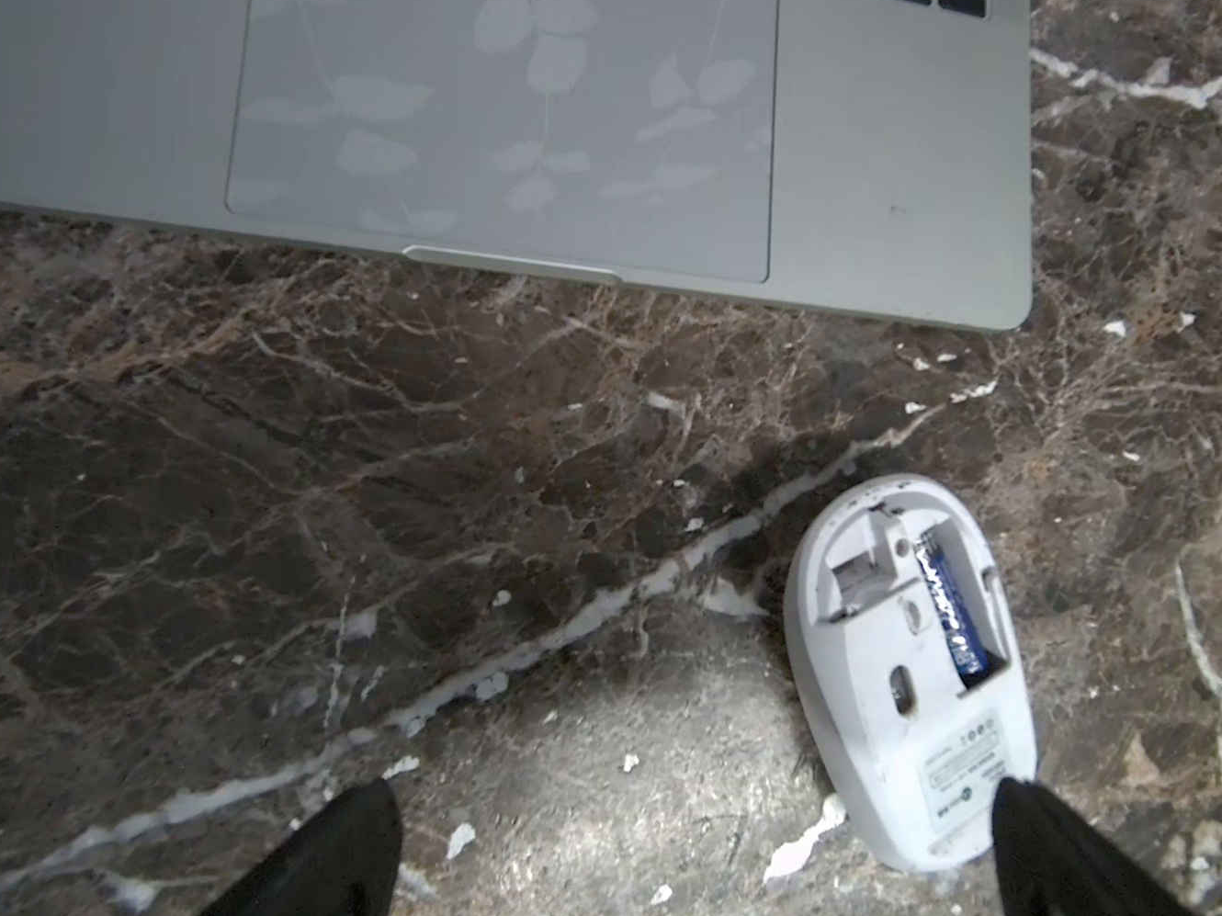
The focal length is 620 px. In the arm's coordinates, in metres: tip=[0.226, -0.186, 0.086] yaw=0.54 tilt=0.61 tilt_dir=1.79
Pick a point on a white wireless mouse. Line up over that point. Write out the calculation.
White wireless mouse: pixel (904, 672)
Going straight down, the gripper lands at: (634, 692)
Offset right in the image ~ 0.063 m
Offset up in the image ~ 0.008 m
Image right, in the arm's axes = (cos(yaw), sin(yaw)) = (cos(0.54), sin(0.54)) = (0.858, 0.514)
Image up, in the arm's axes = (-sin(yaw), cos(yaw)) = (-0.514, 0.858)
Move = offset right * image right + offset up * image up = 0.063 * (0.858, 0.514) + 0.008 * (-0.514, 0.858) = (0.050, 0.039) m
New position = tip + move = (0.226, -0.186) + (0.050, 0.039) = (0.276, -0.147) m
Length of the move = sqrt(0.050**2 + 0.039**2) = 0.063 m
Already lined up (within 0.02 m)? 0.063 >= 0.02, so no
